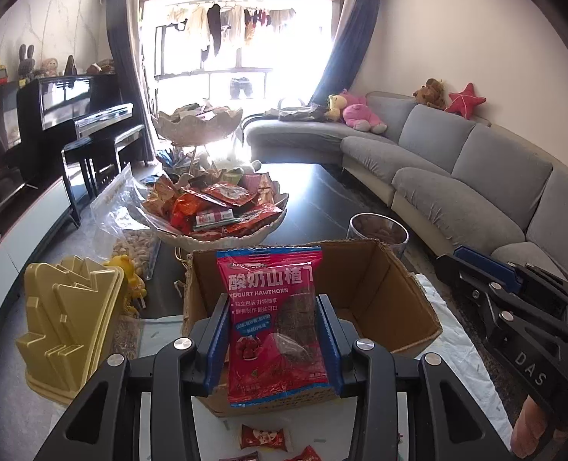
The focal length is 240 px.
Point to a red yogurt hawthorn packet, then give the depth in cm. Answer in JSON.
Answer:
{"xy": [274, 321], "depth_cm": 10.2}

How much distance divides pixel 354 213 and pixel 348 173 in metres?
1.300

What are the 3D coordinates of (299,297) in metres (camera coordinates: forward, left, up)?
(0.108, -0.007, -0.032)

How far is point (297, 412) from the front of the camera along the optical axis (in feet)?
0.739

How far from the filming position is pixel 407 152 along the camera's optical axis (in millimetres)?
1554

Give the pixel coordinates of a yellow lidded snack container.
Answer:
(66, 317)

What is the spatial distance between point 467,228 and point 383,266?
750 mm

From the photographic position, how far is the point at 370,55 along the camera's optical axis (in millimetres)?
2070

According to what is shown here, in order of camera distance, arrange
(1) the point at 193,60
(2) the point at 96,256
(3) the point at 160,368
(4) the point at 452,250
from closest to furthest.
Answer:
(3) the point at 160,368, (2) the point at 96,256, (4) the point at 452,250, (1) the point at 193,60

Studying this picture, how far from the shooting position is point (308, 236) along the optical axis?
546 mm

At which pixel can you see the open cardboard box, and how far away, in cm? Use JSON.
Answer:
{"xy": [383, 287], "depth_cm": 27.6}

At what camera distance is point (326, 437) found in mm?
196

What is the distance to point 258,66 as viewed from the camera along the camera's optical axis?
3218mm

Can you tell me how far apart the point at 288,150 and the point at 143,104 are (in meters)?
1.565

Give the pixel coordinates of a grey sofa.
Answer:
(486, 180)

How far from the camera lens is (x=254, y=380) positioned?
0.096m

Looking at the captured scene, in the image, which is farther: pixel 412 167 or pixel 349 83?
pixel 349 83

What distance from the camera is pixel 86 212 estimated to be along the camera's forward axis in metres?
1.321

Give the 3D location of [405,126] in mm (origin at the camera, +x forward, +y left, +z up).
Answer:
(1711, -1068, 915)

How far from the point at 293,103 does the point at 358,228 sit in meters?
3.429

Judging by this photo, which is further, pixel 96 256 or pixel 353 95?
pixel 353 95
